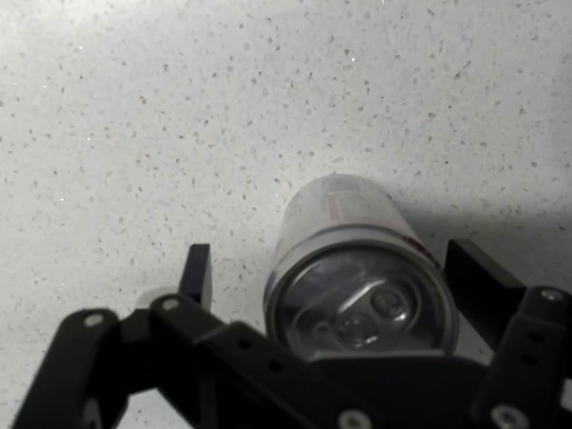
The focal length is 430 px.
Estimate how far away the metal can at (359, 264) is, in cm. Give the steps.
Real size ~ 5.0 cm
Endpoints: (272, 269), (435, 261)
Size in the image = sqrt((435 - 272)**2 + (269 - 261)**2) = 163 px
Depth = focal length * real size / size in the image = 430 * 5.0 / 163 = 13.2 cm
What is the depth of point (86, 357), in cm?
9.2
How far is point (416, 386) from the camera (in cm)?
8.4
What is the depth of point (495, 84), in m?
0.198
